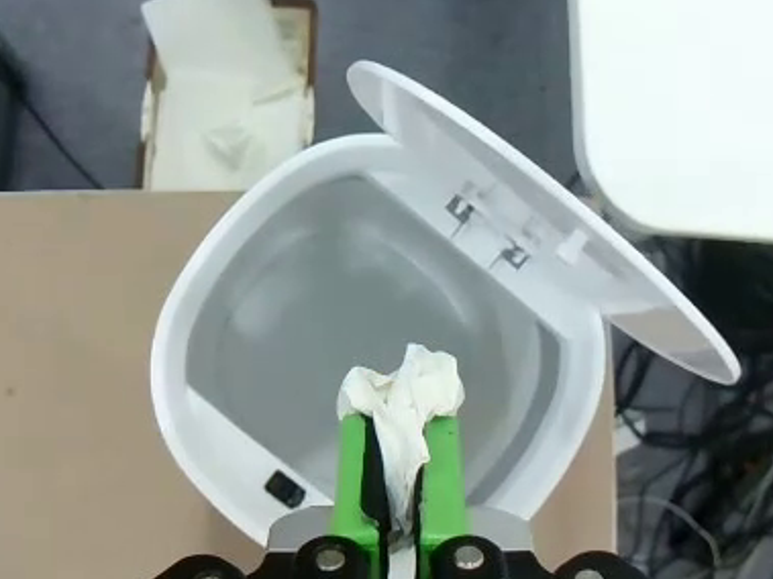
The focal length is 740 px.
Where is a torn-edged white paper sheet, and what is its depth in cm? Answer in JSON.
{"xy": [233, 98], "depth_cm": 103.9}
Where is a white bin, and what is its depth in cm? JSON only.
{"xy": [423, 231], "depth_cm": 25.1}
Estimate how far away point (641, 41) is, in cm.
41.2
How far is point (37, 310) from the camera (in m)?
0.323
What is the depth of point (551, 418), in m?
0.241
